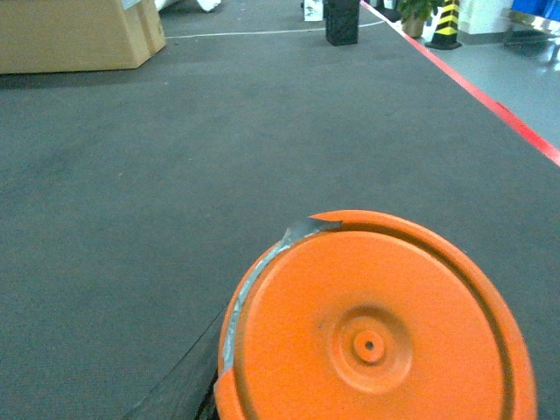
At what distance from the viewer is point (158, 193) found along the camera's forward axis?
47.7cm

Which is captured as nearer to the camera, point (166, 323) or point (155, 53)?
point (166, 323)

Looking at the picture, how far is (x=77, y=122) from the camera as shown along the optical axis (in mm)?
687

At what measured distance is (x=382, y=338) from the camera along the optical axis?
0.224 feet

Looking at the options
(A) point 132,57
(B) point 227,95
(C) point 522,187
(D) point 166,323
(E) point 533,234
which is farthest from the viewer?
(A) point 132,57

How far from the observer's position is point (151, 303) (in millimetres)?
332

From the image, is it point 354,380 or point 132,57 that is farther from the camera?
point 132,57

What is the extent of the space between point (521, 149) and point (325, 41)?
75.0cm

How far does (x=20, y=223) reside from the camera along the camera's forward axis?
44.2cm

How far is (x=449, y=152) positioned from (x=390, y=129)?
11.0cm

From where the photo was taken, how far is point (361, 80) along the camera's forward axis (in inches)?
31.32

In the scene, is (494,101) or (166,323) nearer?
(166,323)

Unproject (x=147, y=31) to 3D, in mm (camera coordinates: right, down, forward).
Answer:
(-400, -538, 1005)

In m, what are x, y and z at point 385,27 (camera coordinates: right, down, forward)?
(0.332, -0.642, 1.173)

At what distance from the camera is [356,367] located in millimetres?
68

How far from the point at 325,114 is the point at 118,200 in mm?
394

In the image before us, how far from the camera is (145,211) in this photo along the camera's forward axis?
0.447 metres

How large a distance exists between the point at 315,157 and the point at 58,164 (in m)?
0.412

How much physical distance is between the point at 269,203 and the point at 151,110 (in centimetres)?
42.4

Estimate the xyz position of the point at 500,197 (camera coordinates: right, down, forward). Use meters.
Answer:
(0.266, -0.026, 0.436)

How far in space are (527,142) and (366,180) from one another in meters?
0.282

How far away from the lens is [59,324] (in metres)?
0.318

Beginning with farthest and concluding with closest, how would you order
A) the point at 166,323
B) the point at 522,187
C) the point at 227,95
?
the point at 227,95 > the point at 522,187 > the point at 166,323
